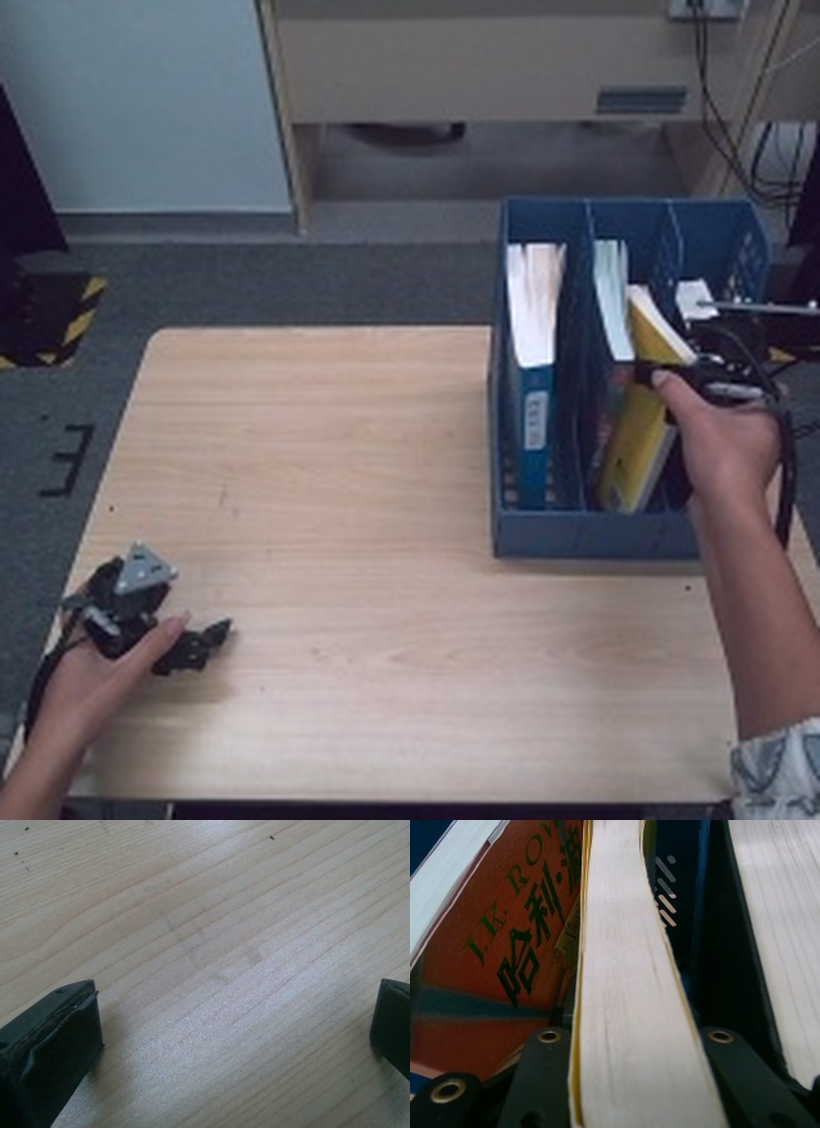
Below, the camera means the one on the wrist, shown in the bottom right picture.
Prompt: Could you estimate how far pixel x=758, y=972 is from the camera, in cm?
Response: 7.5 cm.

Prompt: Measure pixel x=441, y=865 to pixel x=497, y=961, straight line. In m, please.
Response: 0.030 m.

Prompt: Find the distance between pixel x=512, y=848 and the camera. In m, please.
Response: 0.082 m.

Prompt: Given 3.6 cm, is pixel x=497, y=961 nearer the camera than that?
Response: No.

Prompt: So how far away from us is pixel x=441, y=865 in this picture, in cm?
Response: 7.2 cm.

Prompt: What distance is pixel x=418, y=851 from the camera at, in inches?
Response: 4.5 in.

